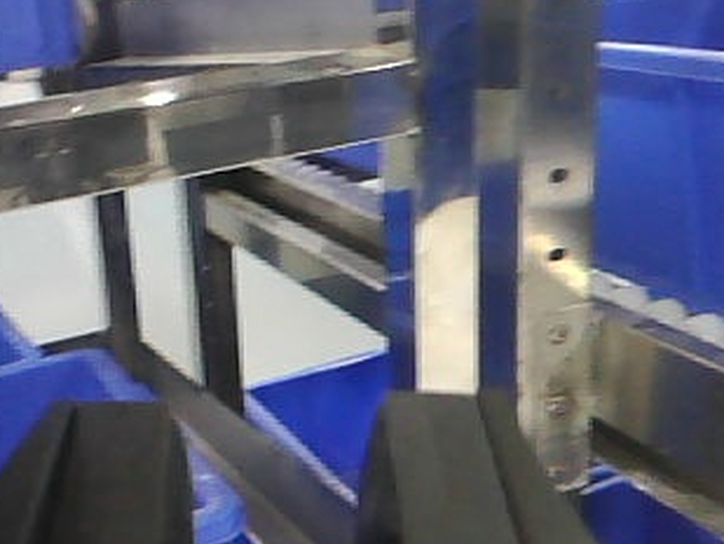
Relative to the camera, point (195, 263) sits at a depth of 118.5 centimeters.
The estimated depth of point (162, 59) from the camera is 91.7 centimeters.
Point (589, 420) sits 72.3 centimeters from the camera.
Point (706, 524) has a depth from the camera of 65.1 centimeters.
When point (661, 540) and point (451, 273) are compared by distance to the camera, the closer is point (451, 273).
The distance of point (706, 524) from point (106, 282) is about 75.1 centimeters.
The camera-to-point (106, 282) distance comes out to 123.4 centimeters.
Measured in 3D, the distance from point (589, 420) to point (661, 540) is 67.2 centimeters.
